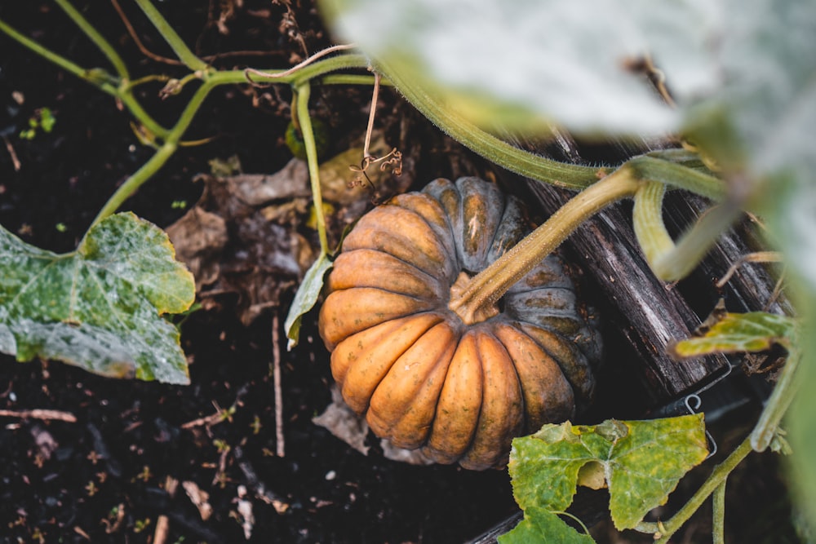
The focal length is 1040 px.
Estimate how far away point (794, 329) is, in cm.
68.8
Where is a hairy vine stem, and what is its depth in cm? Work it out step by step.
Position in the image: (585, 210)
Edge pixels: (448, 305), (715, 178)
Span in the image = √((715 − 448)² + (305 − 178)²) = 296 px
Physical span ≈ 21.1 cm
Depth = focal length × physical span ÷ span in the image = 1040 × 21.1 ÷ 296 = 74.1 cm
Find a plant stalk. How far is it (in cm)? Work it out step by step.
Position in the image: (491, 141)
Edge pixels: (379, 69), (586, 187)
Span in the image = √((586 − 379)² + (187 − 69)²) = 238 px
Physical span ≈ 18.7 cm
Depth = focal length × physical span ÷ span in the image = 1040 × 18.7 ÷ 238 = 81.7 cm
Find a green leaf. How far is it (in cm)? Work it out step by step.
Position in the image: (618, 457)
Edge pixels: (511, 475), (707, 452)
Span in the image = √((707 − 511)² + (475 − 452)²) = 197 px
Physical span ≈ 15.2 cm
Depth = focal length × physical span ÷ span in the image = 1040 × 15.2 ÷ 197 = 80.2 cm
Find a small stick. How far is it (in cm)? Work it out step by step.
Position in the image: (277, 387)
Edge pixels: (275, 312), (280, 456)
Span in the image = √((280 − 275)² + (456 − 312)²) = 144 px
Physical span ≈ 15.0 cm
Depth = focal length × physical span ÷ span in the image = 1040 × 15.0 ÷ 144 = 108.3 cm
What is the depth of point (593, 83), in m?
0.517
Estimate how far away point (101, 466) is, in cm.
108.5
